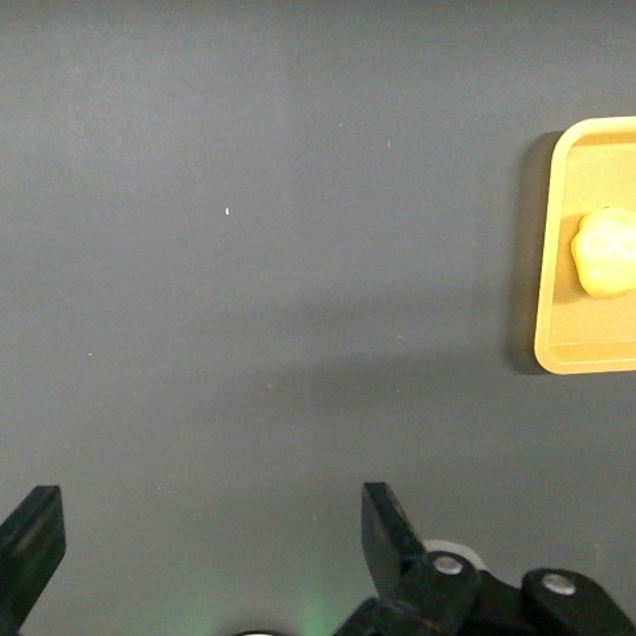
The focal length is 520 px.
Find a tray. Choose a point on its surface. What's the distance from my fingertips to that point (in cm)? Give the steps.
Where the fingertips would meet: at (214, 517), depth ~ 16.4 cm
Tray: at (608, 162), depth ~ 52.2 cm
Ahead = object depth - fingertip depth = 52.2 - 16.4 = 35.8 cm
Right of the fingertips ~ 38.2 cm
Down from the fingertips ~ -22.8 cm
Total distance = sqrt(ahead**2 + right**2 + down**2) = sqrt(35.8**2 + 38.2**2 + (-22.8)**2) = 57.1 cm
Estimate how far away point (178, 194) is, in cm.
52.9
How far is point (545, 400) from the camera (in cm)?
59.5
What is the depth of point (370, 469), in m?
0.613
